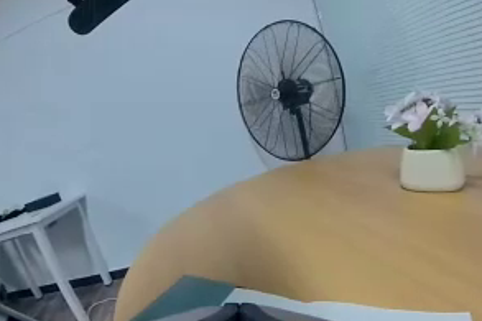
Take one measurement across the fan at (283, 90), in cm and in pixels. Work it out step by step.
Real size ~ 57.6 cm
Opposite edges: (239, 96), (342, 84)
Size in pixels = sqrt((342 - 239)**2 + (96 - 84)**2) = 104 px
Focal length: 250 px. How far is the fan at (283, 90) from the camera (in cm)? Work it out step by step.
Depth = focal length * real size / size in pixels = 250 * 57.6 / 104 = 138.5 cm
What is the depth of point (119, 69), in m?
1.570
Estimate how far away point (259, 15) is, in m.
1.596
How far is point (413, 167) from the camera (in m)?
0.406
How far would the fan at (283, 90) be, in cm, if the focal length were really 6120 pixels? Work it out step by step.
Depth = focal length * real size / size in pixels = 6120 * 57.6 / 104 = 3389.5 cm
